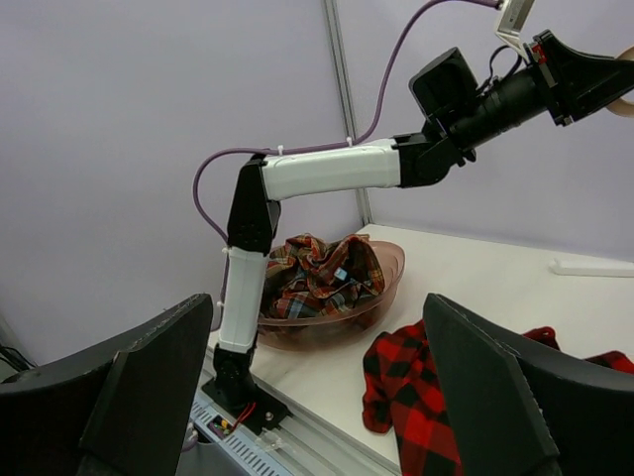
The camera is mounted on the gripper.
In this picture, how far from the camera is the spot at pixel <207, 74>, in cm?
I'd estimate 90.2 centimetres.
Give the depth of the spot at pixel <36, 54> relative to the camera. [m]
About 0.675 metres.
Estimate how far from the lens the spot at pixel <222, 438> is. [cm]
The camera is 66.9 centimetres from the spot at pixel <222, 438>.
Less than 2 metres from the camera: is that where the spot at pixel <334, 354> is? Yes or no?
yes
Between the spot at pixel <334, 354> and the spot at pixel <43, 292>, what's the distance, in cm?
Roughly 58.4 centimetres.
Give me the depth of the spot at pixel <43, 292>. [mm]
About 738 millimetres.
